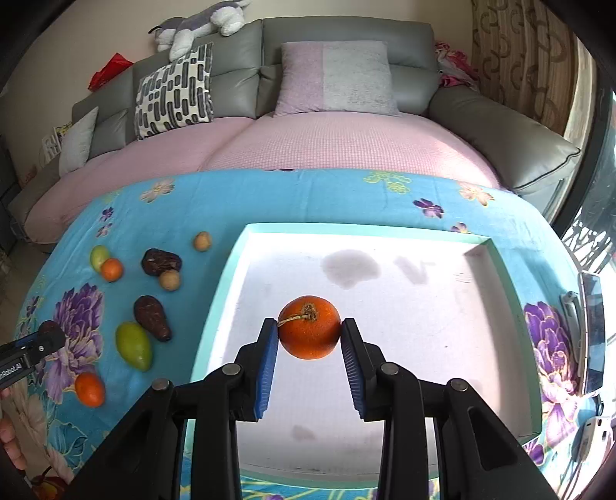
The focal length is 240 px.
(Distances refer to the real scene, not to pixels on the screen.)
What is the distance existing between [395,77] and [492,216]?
2.410 feet

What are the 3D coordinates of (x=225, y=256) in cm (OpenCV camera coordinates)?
(-9.5, -1.0, 26.5)

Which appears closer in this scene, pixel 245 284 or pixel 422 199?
pixel 245 284

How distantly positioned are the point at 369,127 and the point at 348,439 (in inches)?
23.98

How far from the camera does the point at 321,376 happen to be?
0.17 metres

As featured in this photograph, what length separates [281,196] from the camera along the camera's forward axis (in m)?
0.33

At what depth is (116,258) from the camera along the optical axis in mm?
276

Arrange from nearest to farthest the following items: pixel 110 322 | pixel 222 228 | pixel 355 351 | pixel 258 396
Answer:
1. pixel 258 396
2. pixel 355 351
3. pixel 110 322
4. pixel 222 228

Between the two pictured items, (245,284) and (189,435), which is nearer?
(189,435)

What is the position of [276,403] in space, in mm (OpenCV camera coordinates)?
(-24, 107, 158)

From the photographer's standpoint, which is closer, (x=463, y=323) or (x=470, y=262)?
(x=463, y=323)

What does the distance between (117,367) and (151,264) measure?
127mm

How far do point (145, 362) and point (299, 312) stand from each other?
173 mm

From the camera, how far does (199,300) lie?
0.23 metres

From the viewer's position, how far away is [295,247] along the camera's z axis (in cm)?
25.9

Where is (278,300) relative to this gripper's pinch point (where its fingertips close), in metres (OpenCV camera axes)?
(-0.027, -0.003, 0.089)

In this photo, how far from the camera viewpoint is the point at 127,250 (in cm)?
28.5

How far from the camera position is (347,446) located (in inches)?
5.26

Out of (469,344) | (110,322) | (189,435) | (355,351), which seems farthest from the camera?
(110,322)

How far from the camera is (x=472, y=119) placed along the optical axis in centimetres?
48.1

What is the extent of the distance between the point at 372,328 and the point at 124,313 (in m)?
0.27

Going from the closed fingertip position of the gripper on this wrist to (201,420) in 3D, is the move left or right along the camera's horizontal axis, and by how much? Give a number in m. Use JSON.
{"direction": "left", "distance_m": 0.031}

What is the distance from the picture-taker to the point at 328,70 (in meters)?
0.56

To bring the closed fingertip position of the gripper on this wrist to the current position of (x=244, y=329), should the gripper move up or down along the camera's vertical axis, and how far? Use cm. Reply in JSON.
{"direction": "down", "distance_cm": 2.1}

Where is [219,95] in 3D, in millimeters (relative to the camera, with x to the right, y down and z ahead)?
(-354, -689, 729)

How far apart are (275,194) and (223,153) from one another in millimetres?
275

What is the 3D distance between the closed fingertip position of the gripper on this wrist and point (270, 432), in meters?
0.10
